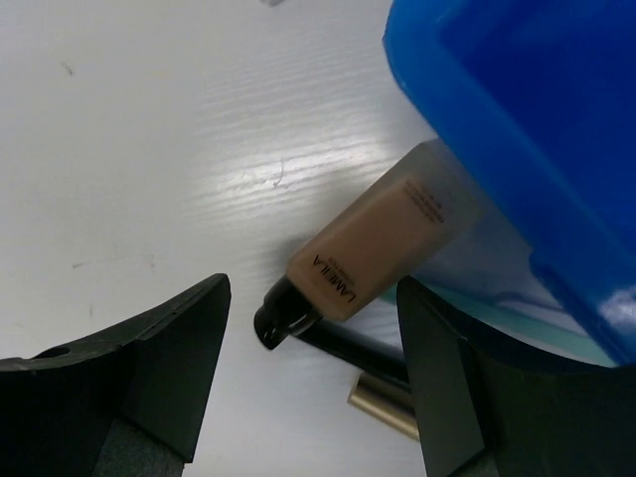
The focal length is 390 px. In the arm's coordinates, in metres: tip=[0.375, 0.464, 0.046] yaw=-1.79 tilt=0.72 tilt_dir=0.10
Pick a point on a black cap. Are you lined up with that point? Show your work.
Black cap: pixel (284, 310)
Spot straight below the gripper: (311, 285)
Offset right in the image ≈ -0.012 m
Offset up in the image ≈ -0.012 m
Image right, in the arm's axes = (cos(yaw), sin(yaw)) = (cos(-1.79), sin(-1.79)) = (-0.217, -0.976)
Image up, in the arm's axes = (-sin(yaw), cos(yaw)) = (0.976, -0.217)
Move = offset right × image right + offset up × image up = -0.012 × (-0.217, -0.976) + (-0.012) × (0.976, -0.217) = (-0.009, 0.014) m
Goal = tip + move = (0.375, 0.464) + (-0.009, 0.014) = (0.366, 0.478) m
Length of the move = √((-0.009)² + 0.014²) = 0.017 m
Lined up (within 0.02 m)? 0.017 < 0.02, so yes
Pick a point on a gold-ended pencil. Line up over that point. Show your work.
Gold-ended pencil: pixel (383, 405)
Spot straight below the gripper: (311, 285)
Offset right in the image ≈ 0.026 m
Offset up in the image ≈ -0.059 m
Image right, in the arm's axes = (cos(yaw), sin(yaw)) = (cos(-1.79), sin(-1.79)) = (-0.217, -0.976)
Image up, in the arm's axes = (-sin(yaw), cos(yaw)) = (0.976, -0.217)
Move = offset right × image right + offset up × image up = 0.026 × (-0.217, -0.976) + (-0.059) × (0.976, -0.217) = (-0.063, -0.013) m
Goal = tip + move = (0.375, 0.464) + (-0.063, -0.013) = (0.312, 0.451) m
Length of the move = √((-0.063)² + (-0.013)²) = 0.064 m
Lined up to begin with (within 0.02 m)? 0.064 ≥ 0.02, so no
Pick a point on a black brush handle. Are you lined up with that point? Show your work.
Black brush handle: pixel (359, 353)
Spot straight below the gripper: (311, 285)
Offset right in the image ≈ 0.015 m
Offset up in the image ≈ -0.037 m
Image right, in the arm's axes = (cos(yaw), sin(yaw)) = (cos(-1.79), sin(-1.79)) = (-0.217, -0.976)
Image up, in the arm's axes = (-sin(yaw), cos(yaw)) = (0.976, -0.217)
Move = offset right × image right + offset up × image up = 0.015 × (-0.217, -0.976) + (-0.037) × (0.976, -0.217) = (-0.039, -0.007) m
Goal = tip + move = (0.375, 0.464) + (-0.039, -0.007) = (0.336, 0.457) m
Length of the move = √((-0.039)² + (-0.007)²) = 0.040 m
Lined up (within 0.02 m)? 0.040 ≥ 0.02, so no
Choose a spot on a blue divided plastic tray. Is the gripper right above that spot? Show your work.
Blue divided plastic tray: pixel (518, 129)
Spot straight below the gripper: (311, 285)
Offset right in the image ≈ 0.058 m
Offset up in the image ≈ 0.054 m
Image right, in the arm's axes = (cos(yaw), sin(yaw)) = (cos(-1.79), sin(-1.79)) = (-0.217, -0.976)
Image up, in the arm's axes = (-sin(yaw), cos(yaw)) = (0.976, -0.217)
Move = offset right × image right + offset up × image up = 0.058 × (-0.217, -0.976) + 0.054 × (0.976, -0.217) = (0.040, -0.068) m
Goal = tip + move = (0.375, 0.464) + (0.040, -0.068) = (0.415, 0.396) m
Length of the move = √(0.040² + (-0.068)²) = 0.079 m
Lined up (within 0.02 m)? 0.079 ≥ 0.02, so no
